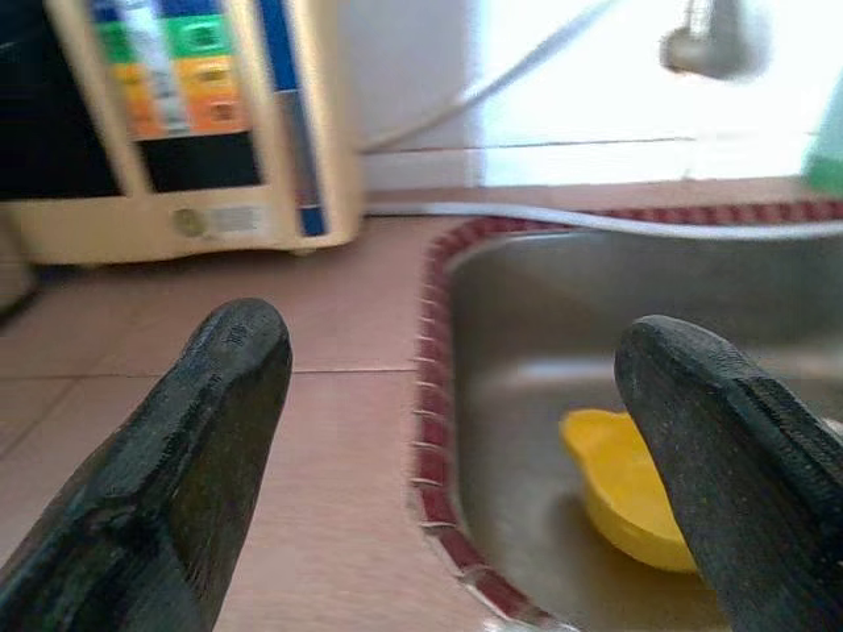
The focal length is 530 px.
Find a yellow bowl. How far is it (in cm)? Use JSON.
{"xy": [627, 506], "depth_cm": 32.3}
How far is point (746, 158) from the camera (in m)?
0.478
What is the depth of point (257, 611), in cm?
17.1
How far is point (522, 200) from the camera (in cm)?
46.1
